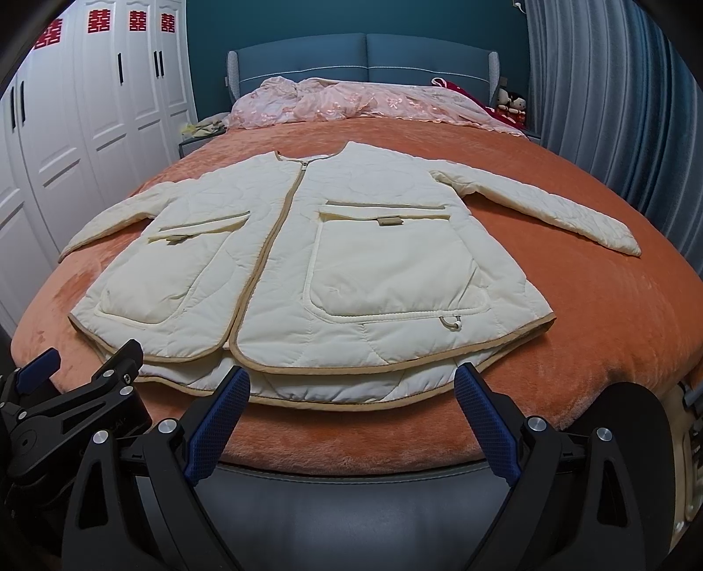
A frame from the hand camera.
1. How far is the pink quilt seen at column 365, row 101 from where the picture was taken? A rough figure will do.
1.18 m
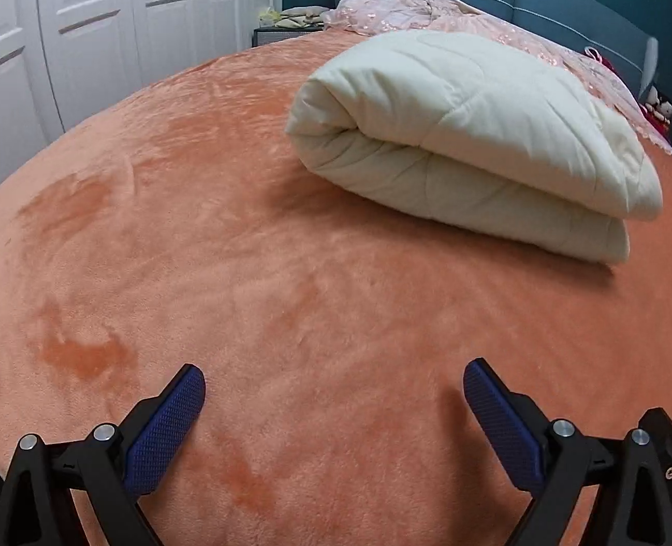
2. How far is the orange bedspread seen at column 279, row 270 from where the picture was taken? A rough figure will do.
0.16 m
